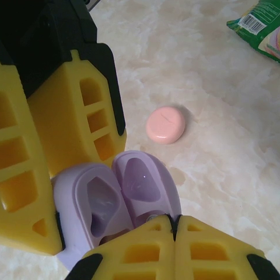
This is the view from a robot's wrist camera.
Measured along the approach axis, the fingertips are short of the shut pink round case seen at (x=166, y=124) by 18.7 cm.
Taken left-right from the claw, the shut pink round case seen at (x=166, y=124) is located 0.9 cm to the left.
